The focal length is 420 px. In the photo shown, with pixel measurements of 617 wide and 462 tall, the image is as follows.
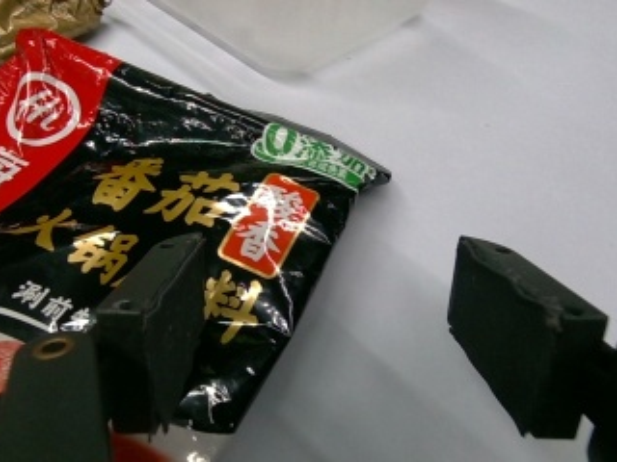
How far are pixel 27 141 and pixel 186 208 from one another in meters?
0.067

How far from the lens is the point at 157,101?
142 mm

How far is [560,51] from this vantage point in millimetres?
253

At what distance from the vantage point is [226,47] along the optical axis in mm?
226

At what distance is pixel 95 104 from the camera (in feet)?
0.465

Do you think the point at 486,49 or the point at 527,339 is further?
the point at 486,49

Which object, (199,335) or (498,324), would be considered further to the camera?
(199,335)

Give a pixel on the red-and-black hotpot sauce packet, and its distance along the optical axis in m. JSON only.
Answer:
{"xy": [101, 231], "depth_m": 0.116}

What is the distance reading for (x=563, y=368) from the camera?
6.8 cm

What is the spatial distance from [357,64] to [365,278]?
134mm

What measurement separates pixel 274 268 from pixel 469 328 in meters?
0.050

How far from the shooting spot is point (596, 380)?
6.7 cm

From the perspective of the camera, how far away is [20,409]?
0.163ft

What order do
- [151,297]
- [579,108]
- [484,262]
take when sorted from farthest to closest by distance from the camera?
[579,108], [484,262], [151,297]

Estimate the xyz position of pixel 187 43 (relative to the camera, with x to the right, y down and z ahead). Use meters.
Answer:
(-0.067, -0.104, 0.228)

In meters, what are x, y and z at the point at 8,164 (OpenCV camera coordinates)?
(-0.099, -0.022, 0.132)

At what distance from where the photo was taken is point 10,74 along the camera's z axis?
0.470 feet

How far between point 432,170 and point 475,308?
0.341ft
